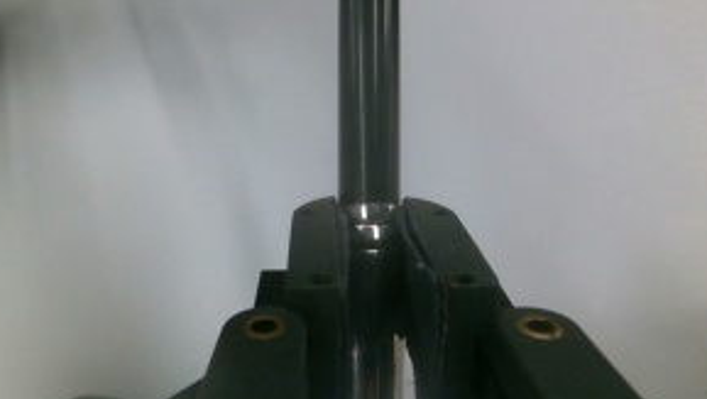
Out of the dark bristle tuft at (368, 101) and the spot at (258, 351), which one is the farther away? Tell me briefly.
The dark bristle tuft at (368, 101) is the more distant one.
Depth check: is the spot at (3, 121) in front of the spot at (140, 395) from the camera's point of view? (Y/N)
N
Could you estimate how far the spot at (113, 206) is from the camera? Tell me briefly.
Estimated at 24.4 cm.
